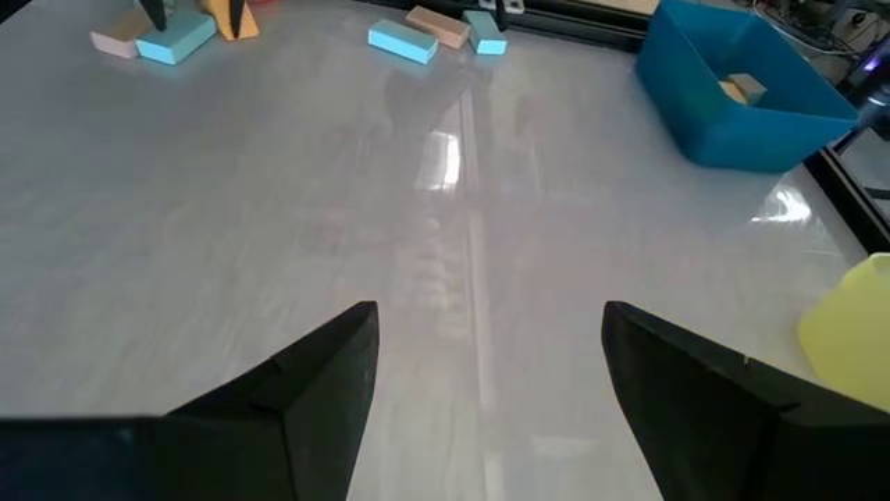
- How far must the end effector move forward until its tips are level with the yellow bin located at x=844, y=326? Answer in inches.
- 5.5 in
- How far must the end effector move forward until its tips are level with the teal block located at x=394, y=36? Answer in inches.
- 14.4 in
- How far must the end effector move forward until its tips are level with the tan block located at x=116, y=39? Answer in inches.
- 11.3 in
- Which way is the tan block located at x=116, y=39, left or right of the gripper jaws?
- left
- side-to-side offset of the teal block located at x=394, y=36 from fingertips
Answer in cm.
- left by 5.6 cm
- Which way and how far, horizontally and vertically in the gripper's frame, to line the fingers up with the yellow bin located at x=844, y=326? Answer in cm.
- right by 23.2 cm and down by 8.2 cm
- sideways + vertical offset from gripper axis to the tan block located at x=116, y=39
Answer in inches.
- left by 10.4 in and up by 3.4 in
